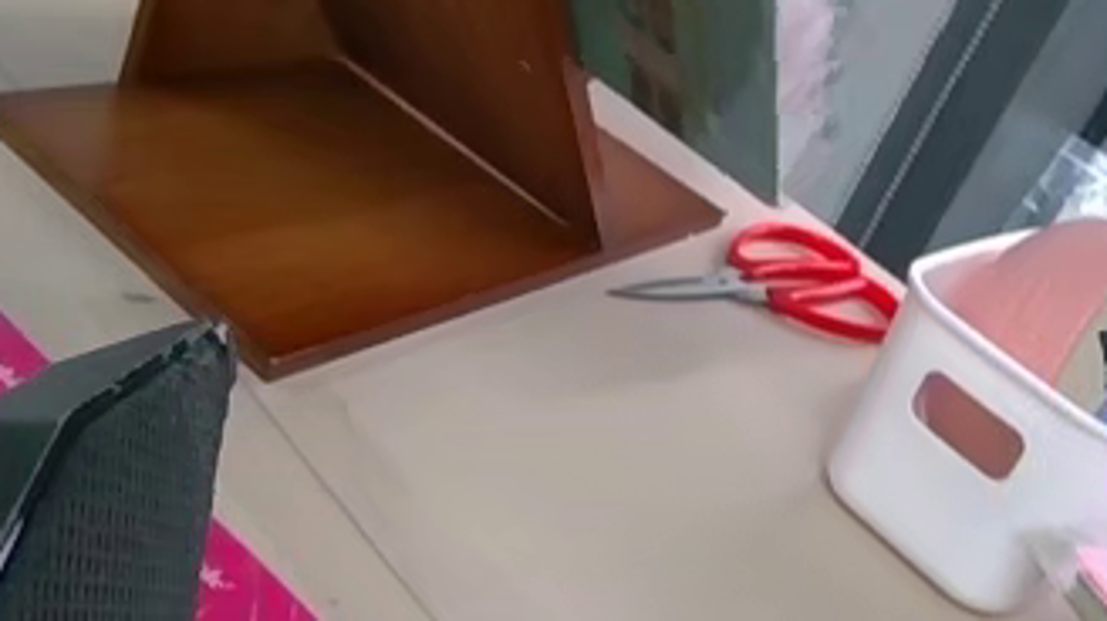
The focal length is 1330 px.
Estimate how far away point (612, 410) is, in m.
0.479
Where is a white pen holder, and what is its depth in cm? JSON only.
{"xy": [973, 467], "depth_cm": 43.2}
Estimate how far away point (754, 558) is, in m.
0.438
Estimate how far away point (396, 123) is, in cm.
58.2
